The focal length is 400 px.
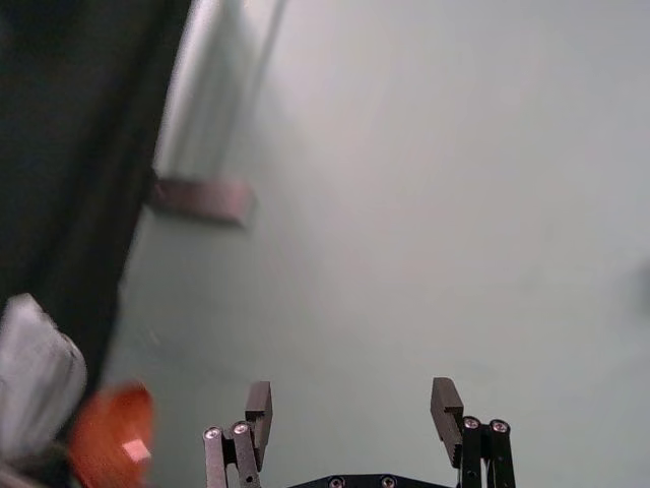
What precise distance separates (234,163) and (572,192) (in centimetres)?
71.0

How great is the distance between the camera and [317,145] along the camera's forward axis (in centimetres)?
89.4

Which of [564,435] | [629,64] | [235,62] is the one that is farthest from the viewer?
[235,62]

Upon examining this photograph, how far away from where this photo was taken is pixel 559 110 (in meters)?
0.76

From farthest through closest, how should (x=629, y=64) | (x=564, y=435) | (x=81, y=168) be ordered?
(x=81, y=168), (x=629, y=64), (x=564, y=435)

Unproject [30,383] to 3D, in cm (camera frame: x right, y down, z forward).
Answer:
(-22.9, 10.8, 30.9)

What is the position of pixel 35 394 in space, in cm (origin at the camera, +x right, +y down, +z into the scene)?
(-22.6, 11.7, 30.9)

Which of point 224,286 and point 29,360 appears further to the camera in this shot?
point 224,286

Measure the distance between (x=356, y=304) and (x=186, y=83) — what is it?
0.74m

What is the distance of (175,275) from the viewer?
0.92 m

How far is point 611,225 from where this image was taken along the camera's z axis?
0.69 metres

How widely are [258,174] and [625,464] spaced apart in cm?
85.3

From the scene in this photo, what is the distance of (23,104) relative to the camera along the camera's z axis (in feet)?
2.50

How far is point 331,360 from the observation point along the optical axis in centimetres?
78.1

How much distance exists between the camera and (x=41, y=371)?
0.31 m

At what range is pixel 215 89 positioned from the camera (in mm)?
1017

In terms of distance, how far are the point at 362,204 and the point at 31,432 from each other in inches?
25.64

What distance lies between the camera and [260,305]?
0.85 meters

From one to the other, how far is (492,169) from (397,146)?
0.634 ft

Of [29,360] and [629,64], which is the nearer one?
[29,360]

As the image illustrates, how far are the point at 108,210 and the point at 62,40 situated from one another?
35.4 cm

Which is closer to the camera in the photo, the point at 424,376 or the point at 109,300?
the point at 424,376

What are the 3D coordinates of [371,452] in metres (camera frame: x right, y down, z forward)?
(0.085, 0.378, 0.723)
